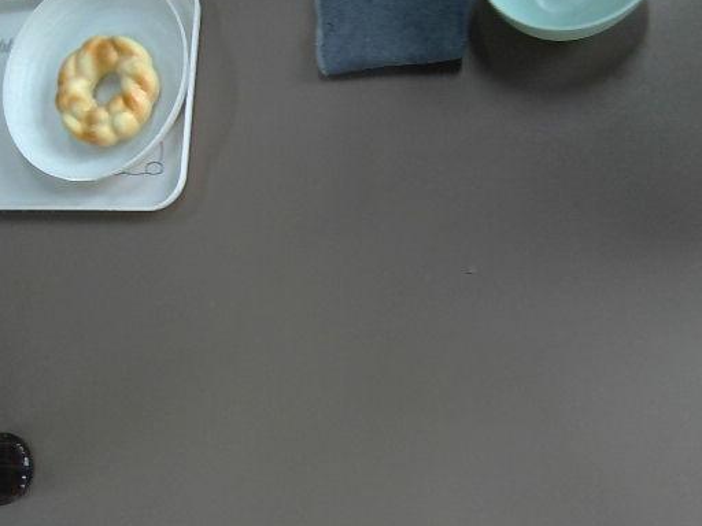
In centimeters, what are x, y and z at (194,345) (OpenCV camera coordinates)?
(-13.6, 7.2, 55.0)

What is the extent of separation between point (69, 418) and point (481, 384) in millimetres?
372

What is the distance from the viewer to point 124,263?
0.58m

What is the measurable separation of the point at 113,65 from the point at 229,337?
0.27m

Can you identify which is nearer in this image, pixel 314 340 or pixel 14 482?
pixel 314 340

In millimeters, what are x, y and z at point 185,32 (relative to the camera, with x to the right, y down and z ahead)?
(-152, -212, 590)

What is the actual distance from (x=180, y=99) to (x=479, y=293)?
30.8cm

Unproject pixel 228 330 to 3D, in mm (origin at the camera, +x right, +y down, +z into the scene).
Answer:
(-105, 58, 543)

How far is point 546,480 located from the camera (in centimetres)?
45.3

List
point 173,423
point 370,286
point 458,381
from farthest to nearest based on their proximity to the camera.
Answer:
point 173,423, point 370,286, point 458,381

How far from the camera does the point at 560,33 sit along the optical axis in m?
0.45

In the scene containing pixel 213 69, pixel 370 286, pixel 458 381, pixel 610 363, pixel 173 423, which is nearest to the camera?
pixel 610 363

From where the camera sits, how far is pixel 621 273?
0.46 meters

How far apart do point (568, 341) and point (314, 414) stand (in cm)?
20.6

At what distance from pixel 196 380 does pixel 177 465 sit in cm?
7.3

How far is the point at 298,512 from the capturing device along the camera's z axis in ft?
1.65

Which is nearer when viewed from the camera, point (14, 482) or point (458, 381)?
point (458, 381)

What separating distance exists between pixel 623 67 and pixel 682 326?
7.79 inches

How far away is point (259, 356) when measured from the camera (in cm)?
53.1

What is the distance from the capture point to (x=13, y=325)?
24.02 inches

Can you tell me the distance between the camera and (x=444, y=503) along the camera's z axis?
47.1 cm

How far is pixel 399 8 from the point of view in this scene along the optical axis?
1.738ft

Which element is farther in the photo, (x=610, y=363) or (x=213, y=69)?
(x=213, y=69)
